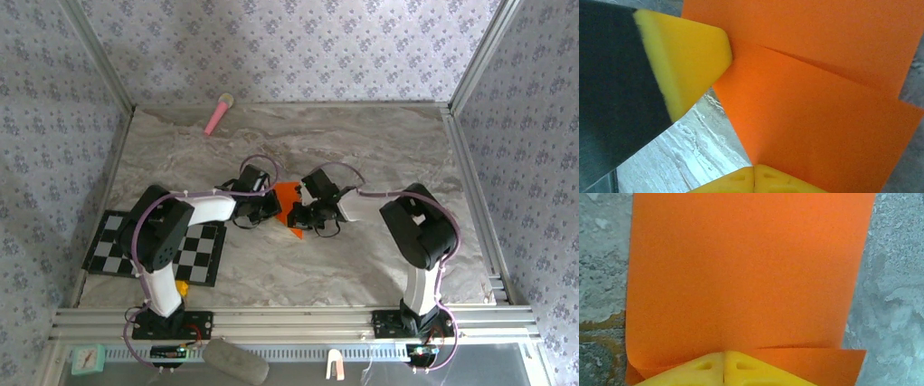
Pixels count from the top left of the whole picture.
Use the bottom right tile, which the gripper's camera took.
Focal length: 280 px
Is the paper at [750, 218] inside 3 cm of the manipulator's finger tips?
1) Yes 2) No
2) No

